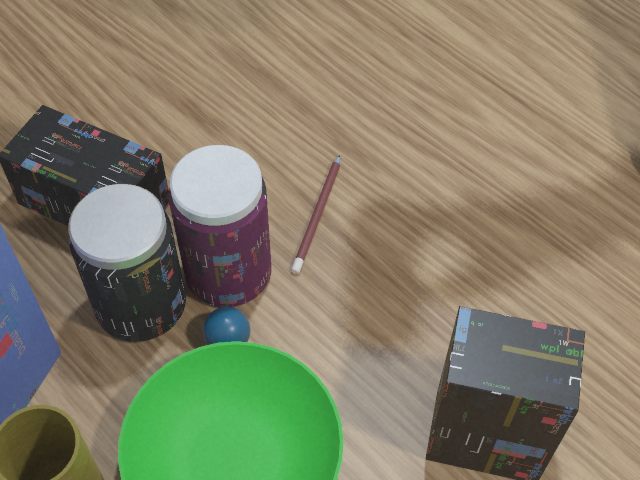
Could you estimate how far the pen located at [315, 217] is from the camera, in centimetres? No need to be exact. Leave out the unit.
94

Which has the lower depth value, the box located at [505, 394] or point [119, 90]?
box located at [505, 394]

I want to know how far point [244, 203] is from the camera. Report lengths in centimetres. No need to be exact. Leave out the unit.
78

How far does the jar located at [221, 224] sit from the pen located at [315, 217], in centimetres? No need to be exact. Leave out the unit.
18

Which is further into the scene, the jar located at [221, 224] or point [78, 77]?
point [78, 77]

